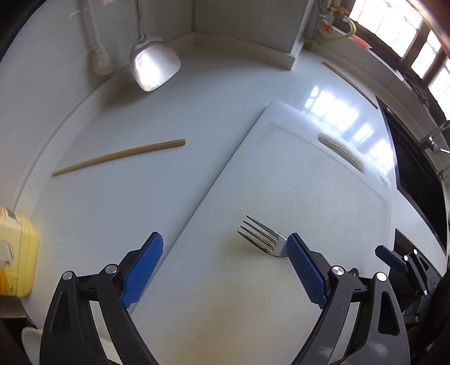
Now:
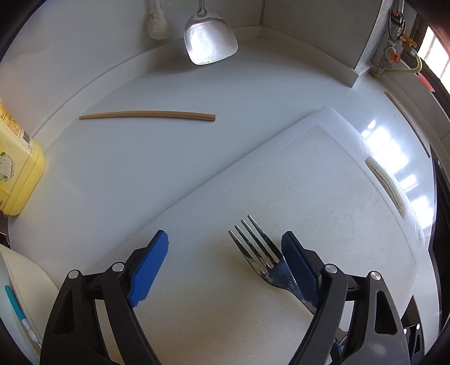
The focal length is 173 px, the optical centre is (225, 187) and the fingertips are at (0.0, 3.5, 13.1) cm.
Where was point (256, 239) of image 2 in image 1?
[257, 230]
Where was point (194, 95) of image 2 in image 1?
[157, 123]
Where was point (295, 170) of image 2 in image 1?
[264, 167]
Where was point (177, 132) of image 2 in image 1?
[157, 164]
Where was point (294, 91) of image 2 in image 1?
[242, 92]
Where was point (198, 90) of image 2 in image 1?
[158, 117]
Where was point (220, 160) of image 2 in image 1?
[203, 178]
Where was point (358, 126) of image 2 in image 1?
[304, 104]
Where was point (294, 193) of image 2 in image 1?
[269, 186]
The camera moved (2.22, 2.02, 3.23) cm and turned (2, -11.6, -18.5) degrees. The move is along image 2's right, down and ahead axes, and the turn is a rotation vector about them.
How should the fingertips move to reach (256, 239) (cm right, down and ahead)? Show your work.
In image 1: (257, 230)
Lens distortion: too large to triangulate
Depth by eye ≈ 12.1 cm
Right of the camera ≈ 2.3 cm
Down from the camera ≈ 3.8 cm
From the fingertips = (right, down, depth) - fingertips = (2.3, 3.8, 12.1) - (0.0, 3.5, 13.1) = (2.3, 0.3, -1.0) cm
Between the fingers? maybe
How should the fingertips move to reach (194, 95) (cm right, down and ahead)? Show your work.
In image 1: (157, 123)
Lens distortion: too large to triangulate
Depth by eye ≈ 19.9 cm
Right of the camera ≈ -4.0 cm
Down from the camera ≈ -12.0 cm
From the fingertips = (right, down, depth) - fingertips = (-4.0, -12.0, 19.9) - (0.0, 3.5, 13.1) = (-4.0, -15.5, 6.8) cm
Between the fingers? no
